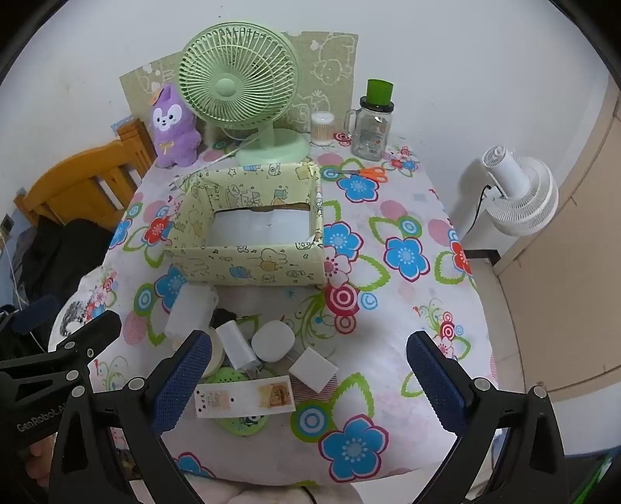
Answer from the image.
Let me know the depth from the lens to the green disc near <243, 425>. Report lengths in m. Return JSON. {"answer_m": 0.235}
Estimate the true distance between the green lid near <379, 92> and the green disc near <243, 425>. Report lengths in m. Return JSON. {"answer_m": 0.585}
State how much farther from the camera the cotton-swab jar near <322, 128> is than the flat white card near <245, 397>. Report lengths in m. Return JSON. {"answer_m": 0.253}
